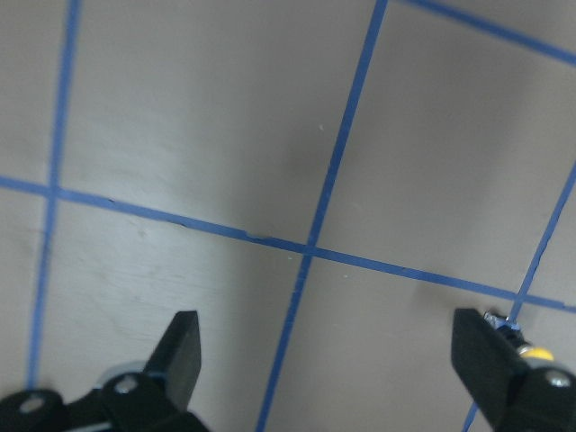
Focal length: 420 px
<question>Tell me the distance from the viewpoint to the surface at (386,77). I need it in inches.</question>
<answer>14.8 in</answer>
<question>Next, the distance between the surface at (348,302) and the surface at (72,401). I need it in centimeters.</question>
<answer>35.1 cm</answer>
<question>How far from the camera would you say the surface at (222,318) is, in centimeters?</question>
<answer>42.1 cm</answer>
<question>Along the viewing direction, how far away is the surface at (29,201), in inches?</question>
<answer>14.6 in</answer>
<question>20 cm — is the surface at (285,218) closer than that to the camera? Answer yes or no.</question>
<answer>no</answer>
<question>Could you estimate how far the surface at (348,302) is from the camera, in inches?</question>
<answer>17.0 in</answer>
